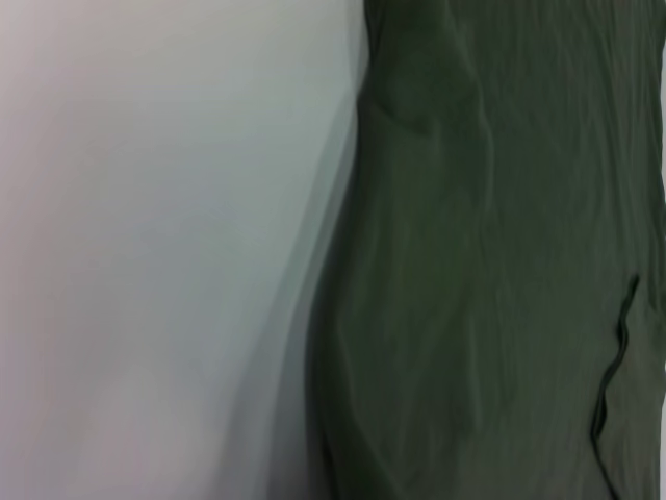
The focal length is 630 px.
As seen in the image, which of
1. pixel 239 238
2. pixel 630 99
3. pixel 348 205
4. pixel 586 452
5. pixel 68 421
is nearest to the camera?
pixel 68 421

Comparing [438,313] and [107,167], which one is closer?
[107,167]

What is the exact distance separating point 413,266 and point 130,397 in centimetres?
13.0

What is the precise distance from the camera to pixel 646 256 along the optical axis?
57.1cm

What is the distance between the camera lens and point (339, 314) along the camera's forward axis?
211 mm

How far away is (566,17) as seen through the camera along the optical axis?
443 millimetres

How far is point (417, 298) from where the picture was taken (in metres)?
0.247

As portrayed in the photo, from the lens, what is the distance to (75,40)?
0.469 ft

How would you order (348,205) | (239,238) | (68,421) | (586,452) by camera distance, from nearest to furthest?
(68,421), (239,238), (348,205), (586,452)

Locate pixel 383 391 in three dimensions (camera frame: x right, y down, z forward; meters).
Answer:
(0.020, 0.049, 0.225)

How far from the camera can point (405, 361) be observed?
238 mm

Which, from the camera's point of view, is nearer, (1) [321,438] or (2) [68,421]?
(2) [68,421]

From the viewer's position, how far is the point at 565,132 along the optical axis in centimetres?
42.1

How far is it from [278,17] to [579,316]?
297 mm

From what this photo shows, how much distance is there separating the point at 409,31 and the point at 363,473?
0.161m

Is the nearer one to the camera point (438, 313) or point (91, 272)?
point (91, 272)

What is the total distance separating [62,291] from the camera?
136 millimetres

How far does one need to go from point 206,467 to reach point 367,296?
0.084 metres

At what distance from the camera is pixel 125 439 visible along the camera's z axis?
0.145 meters

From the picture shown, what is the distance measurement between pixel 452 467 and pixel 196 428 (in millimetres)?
139

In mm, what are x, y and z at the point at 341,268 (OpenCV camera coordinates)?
(5, 5, 215)

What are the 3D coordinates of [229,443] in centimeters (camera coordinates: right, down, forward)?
(-2.6, 5.1, 17.0)

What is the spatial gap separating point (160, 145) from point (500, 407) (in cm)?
21.5
